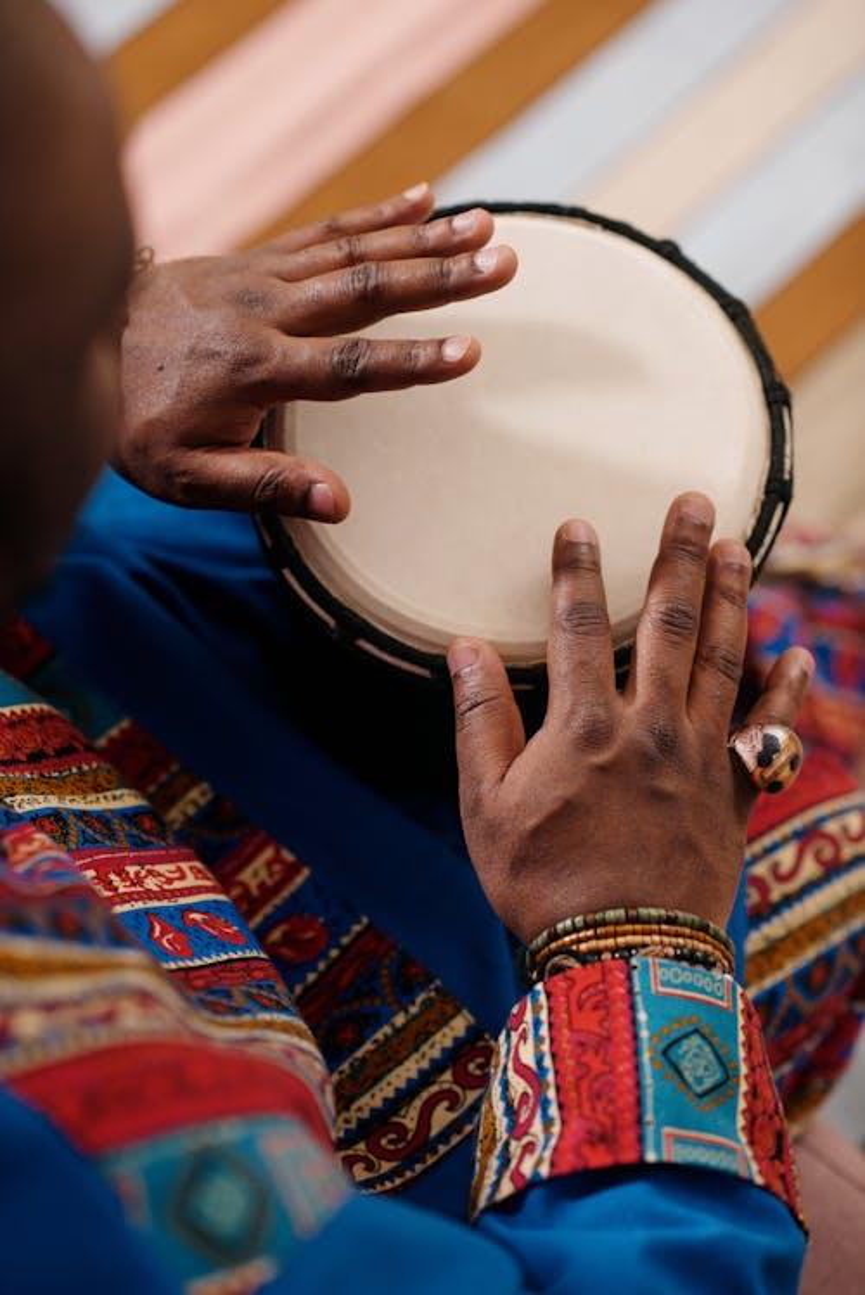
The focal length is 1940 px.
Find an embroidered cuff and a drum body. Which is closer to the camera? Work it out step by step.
Embroidered cuff: at (632, 1083), depth ≈ 67.7 cm
Drum body: at (540, 448), depth ≈ 79.6 cm
Comparison: 67.7 < 79.6
Answer: embroidered cuff
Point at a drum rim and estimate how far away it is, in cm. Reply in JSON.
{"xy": [756, 543], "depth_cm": 79.2}
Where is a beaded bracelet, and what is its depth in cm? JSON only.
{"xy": [628, 941], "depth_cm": 70.3}
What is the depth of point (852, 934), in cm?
89.9
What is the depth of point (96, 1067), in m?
0.563
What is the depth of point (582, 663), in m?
0.738
